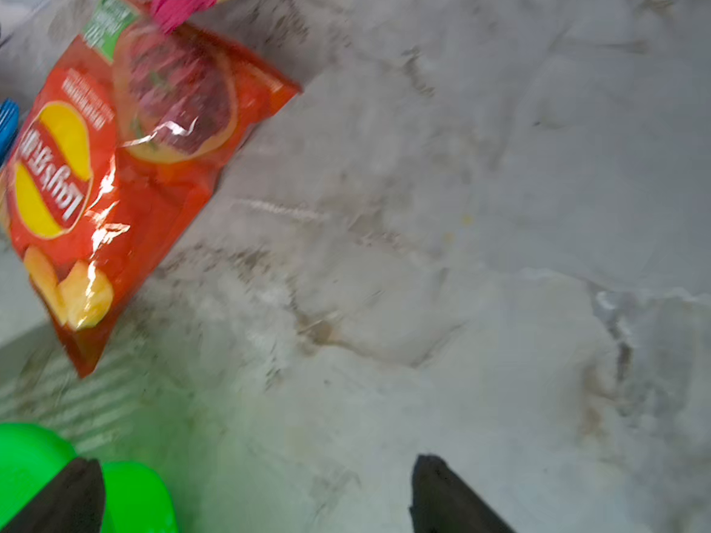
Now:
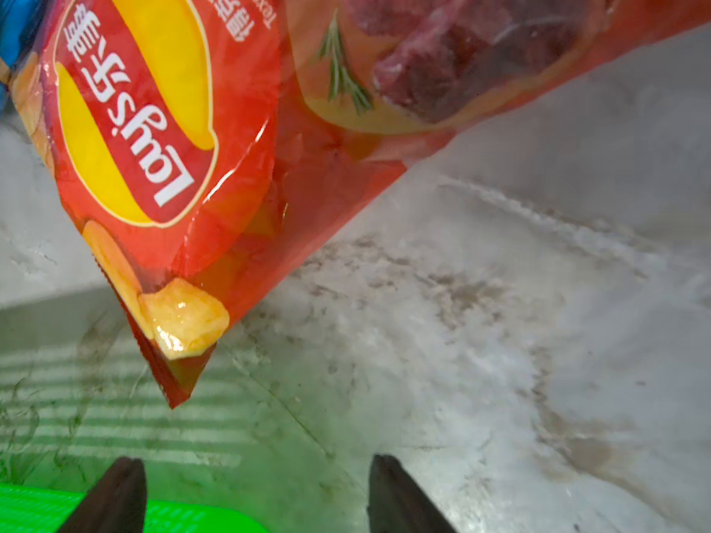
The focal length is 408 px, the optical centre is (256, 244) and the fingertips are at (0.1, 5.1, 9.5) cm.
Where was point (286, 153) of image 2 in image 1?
[124, 175]
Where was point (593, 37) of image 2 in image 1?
[238, 110]
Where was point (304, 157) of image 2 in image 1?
[135, 178]
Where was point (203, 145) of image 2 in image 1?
[86, 177]
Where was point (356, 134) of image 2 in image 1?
[158, 164]
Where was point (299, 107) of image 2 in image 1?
[126, 152]
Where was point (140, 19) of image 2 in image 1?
[57, 128]
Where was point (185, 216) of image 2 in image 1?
[79, 219]
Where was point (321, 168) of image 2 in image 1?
[146, 185]
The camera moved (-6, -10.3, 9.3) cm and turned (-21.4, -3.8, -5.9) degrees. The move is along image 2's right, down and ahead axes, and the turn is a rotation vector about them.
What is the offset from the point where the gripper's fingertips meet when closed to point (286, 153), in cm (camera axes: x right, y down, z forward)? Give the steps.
Same point in image 1: (124, 175)
Lens distortion: small
With the camera's turn undone = (124, 175) rotated by (21.4, 3.8, 5.9) degrees = (153, -12)
Parallax in y = -12 - 153 = -165 px
Pixels from centre = -12 - 244 = -256 px
Depth = (focal length * move down - pixels from centre * move ahead) / parallax = (408 * (-10.3) - (-256) * 9.3) / (-165) = (-4202.4 - (-2380.8)) / (-165) = -1821.6 / (-165) = 11.0 cm
Right of the camera ~ 0.8 cm
Down from the camera ~ -2.3 cm
Offset = (right, down, depth) - fingertips = (0.8, -2.3, 11.0) - (0.1, 5.1, 9.5) = (0.7, -7.4, 1.5) cm
If I closed now, would that point be between the fingertips? no
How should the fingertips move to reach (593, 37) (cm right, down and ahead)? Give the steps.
Same point in image 1: (238, 110)
Lens distortion: small
With the camera's turn undone = (238, 110) rotated by (21.4, 3.8, 5.9) degrees = (291, -93)
Parallax in x = 291 - 593 = -302 px
Pixels from centre = 291 - 256 = 35 px
Depth = (focal length * move right - pixels from centre * move ahead) / parallax = (408 * (-6) - 35 * 9.3) / (-302) = (-2448 - 325.5) / (-302) = -2773.5 / (-302) = 9.2 cm
Right of the camera ~ 7.6 cm
Down from the camera ~ -4.4 cm
Offset = (right, down, depth) - fingertips = (7.6, -4.4, 9.2) - (0.1, 5.1, 9.5) = (7.5, -9.5, -0.3) cm
If I closed now, would that point be between the fingertips? no
